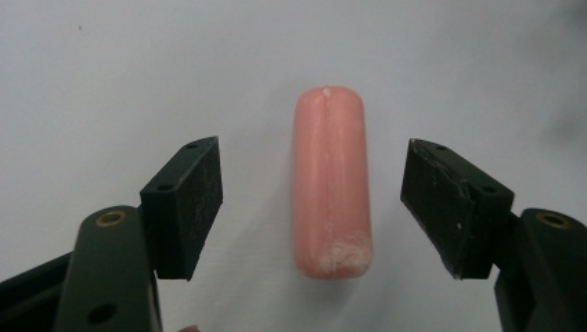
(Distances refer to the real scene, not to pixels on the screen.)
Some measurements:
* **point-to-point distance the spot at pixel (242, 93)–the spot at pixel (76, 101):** 10cm
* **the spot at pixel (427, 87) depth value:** 19cm
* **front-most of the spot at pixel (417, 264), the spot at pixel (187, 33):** the spot at pixel (417, 264)
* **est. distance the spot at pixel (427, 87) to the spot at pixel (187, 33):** 16cm
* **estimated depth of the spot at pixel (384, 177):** 17cm
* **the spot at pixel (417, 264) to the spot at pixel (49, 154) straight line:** 21cm
